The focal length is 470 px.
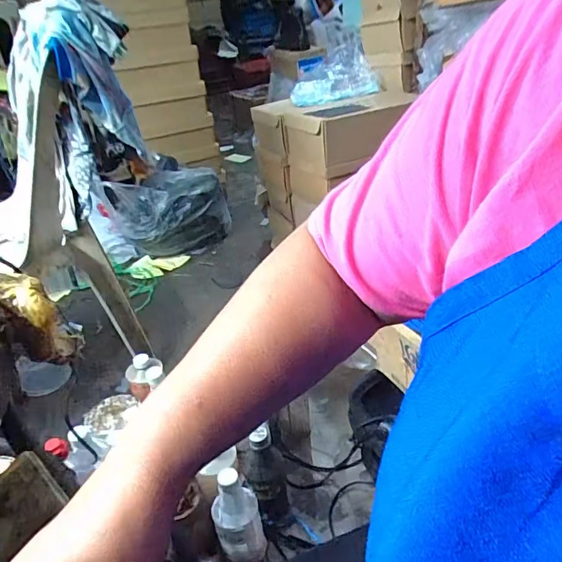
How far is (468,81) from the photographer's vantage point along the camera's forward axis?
208 millimetres

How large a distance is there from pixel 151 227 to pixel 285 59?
1.051 metres

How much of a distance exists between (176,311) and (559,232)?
4.038ft

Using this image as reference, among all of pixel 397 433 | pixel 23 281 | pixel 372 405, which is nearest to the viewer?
pixel 397 433

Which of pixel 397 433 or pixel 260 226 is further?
pixel 260 226

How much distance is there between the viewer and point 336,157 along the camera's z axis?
1026mm

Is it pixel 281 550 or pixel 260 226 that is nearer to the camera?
pixel 281 550

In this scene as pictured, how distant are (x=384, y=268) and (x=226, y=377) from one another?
114 mm

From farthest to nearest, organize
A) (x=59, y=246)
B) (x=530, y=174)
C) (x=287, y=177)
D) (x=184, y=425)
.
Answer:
1. (x=287, y=177)
2. (x=59, y=246)
3. (x=184, y=425)
4. (x=530, y=174)

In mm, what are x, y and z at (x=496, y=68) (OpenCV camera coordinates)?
(89, -88, 193)

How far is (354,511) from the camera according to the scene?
0.787 m

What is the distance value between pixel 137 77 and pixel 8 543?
1496 mm

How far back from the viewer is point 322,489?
833mm

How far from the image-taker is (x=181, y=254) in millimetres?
1569

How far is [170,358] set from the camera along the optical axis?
117.7 cm

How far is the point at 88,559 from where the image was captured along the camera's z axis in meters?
0.227

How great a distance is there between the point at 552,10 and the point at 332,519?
0.785m

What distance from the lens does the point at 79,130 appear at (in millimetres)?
821

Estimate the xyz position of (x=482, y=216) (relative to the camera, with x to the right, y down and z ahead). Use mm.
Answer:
(81, -26, 187)

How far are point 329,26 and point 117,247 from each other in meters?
1.467

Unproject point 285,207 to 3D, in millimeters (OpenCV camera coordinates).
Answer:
(13, -201, 1281)

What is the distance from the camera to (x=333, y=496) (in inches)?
32.27
